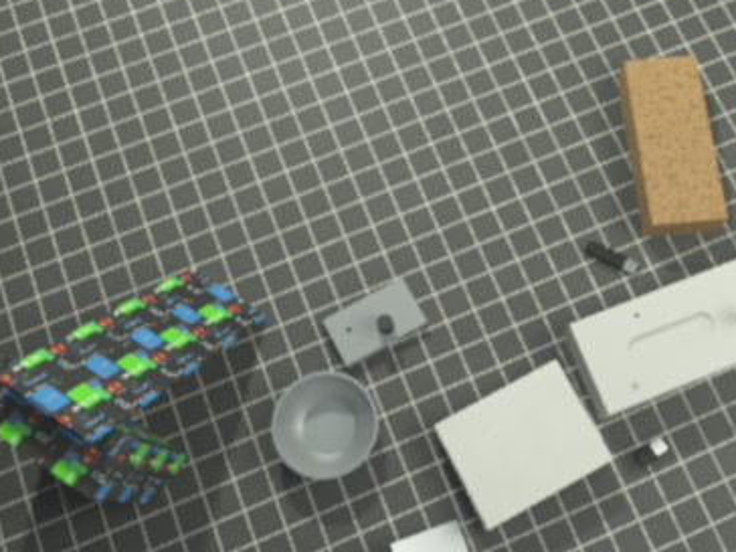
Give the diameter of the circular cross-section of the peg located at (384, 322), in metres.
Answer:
0.016m
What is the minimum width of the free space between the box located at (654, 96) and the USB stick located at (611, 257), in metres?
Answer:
0.029m
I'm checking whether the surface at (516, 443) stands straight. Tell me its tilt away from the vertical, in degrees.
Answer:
90 degrees
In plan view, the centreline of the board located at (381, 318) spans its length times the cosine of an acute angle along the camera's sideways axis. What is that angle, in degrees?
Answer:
28 degrees
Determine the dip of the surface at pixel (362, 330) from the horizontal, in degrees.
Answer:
1 degree
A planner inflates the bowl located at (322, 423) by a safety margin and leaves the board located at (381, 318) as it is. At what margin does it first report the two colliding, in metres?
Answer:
0.017m
